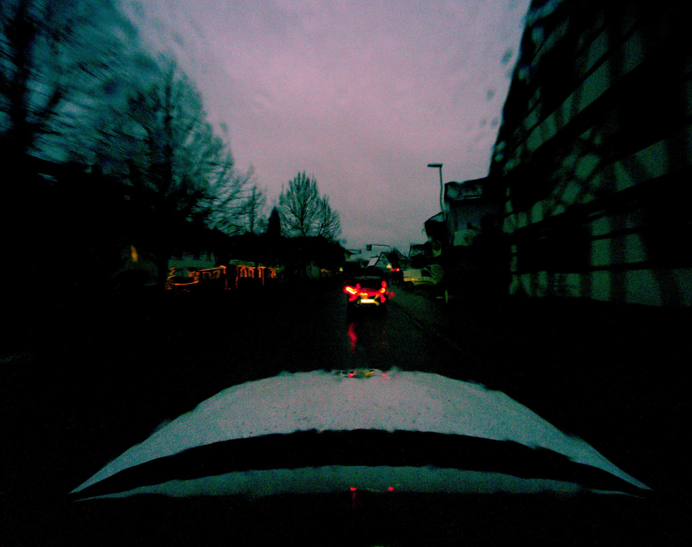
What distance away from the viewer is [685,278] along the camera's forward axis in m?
4.35

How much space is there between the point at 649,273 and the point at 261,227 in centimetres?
1589

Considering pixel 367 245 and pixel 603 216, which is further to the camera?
pixel 367 245

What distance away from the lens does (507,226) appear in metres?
10.4

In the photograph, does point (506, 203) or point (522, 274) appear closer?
point (522, 274)

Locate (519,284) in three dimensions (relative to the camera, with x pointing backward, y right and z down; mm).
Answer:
(-9737, 6353, 456)

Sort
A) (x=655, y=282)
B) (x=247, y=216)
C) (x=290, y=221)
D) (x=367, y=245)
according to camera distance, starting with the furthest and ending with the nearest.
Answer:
(x=367, y=245) → (x=290, y=221) → (x=247, y=216) → (x=655, y=282)

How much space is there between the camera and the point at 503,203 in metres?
10.8

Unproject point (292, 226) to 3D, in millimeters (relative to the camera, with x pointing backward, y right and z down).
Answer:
(-25855, -5845, -4457)

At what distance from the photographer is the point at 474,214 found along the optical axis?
19.4 m

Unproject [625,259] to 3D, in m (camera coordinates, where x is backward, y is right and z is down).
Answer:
(-5.45, 5.78, -0.26)

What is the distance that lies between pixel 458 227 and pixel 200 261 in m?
33.9

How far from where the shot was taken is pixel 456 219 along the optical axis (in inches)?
778

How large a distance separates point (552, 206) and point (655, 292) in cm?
363

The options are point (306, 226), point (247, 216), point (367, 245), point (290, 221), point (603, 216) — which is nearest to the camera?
point (603, 216)

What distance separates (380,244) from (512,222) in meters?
31.2

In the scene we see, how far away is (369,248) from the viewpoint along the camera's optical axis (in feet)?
136

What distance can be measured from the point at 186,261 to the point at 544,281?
38.3 meters

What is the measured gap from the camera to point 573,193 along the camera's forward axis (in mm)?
6724

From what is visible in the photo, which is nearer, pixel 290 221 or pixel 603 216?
pixel 603 216

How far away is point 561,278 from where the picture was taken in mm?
7389

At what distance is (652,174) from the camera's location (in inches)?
188

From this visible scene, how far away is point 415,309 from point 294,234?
17.7m
